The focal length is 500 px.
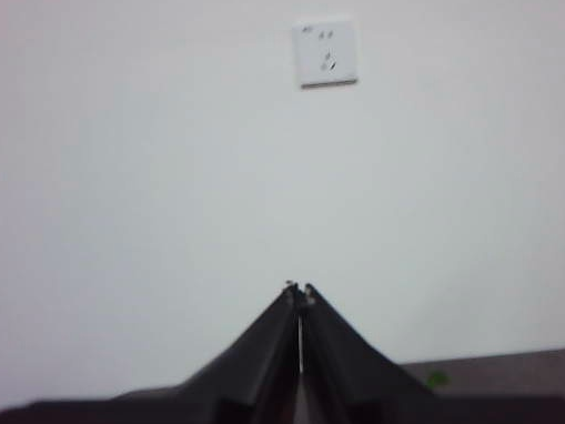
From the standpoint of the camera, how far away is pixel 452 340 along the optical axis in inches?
32.84

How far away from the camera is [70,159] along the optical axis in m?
0.77

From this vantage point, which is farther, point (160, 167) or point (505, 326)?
point (505, 326)

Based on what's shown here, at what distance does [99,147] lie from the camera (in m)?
0.77

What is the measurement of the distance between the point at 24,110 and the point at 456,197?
0.67 metres

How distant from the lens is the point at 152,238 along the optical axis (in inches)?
31.02

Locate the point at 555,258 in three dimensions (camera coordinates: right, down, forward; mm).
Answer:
(440, 74, 804)

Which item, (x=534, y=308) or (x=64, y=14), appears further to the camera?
(x=534, y=308)

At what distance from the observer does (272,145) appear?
2.515 ft

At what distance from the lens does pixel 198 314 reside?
0.81 m

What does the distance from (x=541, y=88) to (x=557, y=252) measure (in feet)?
0.86

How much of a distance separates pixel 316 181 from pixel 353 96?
0.463 ft

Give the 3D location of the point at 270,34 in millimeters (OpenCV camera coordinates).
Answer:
(-18, -261, 738)

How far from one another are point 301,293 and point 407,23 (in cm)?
70.5

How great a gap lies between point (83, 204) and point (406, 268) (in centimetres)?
51.2

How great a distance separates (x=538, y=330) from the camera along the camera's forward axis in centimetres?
83.4

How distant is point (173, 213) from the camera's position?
0.78m

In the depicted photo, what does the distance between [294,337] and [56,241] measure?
0.76 metres

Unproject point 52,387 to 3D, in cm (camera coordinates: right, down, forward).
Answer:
(-36.2, 27.8, 82.2)

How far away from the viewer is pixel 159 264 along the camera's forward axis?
0.80 m
